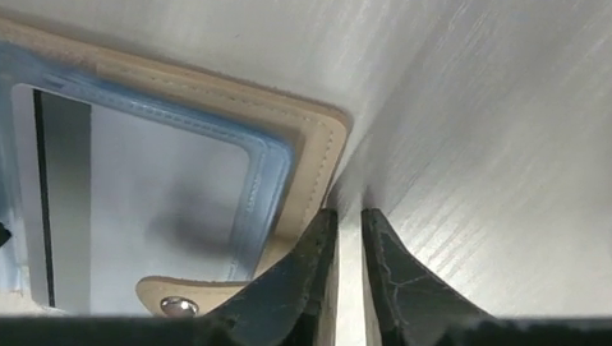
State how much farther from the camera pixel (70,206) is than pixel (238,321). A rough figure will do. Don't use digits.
sixty-nine millimetres
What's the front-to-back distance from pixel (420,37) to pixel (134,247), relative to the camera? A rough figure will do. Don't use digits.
forty millimetres
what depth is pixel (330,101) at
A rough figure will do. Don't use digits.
one hundred twenty-seven millimetres
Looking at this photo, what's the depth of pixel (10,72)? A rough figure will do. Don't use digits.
one hundred twenty-three millimetres
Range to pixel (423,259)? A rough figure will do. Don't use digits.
one hundred fifty-nine millimetres
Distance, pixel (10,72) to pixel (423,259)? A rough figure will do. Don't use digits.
one hundred fourteen millimetres
